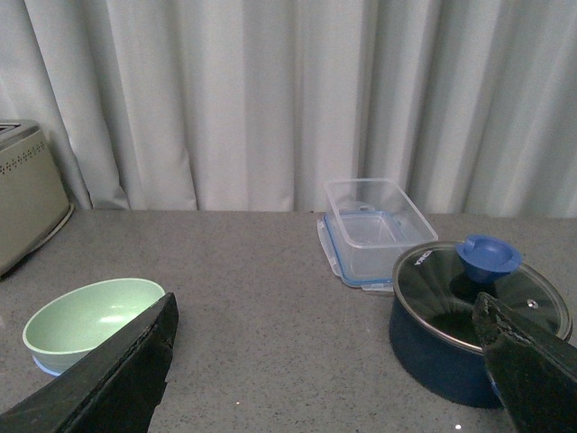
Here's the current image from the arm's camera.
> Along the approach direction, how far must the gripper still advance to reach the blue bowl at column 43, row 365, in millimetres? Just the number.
140
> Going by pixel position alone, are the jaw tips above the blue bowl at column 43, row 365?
yes
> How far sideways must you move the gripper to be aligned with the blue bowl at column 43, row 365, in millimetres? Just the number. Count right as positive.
-235
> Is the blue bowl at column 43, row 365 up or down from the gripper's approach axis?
down
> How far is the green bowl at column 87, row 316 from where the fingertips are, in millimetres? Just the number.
409
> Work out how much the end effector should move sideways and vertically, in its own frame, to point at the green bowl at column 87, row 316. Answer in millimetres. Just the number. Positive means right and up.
-245, -235
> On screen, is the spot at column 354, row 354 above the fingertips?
no
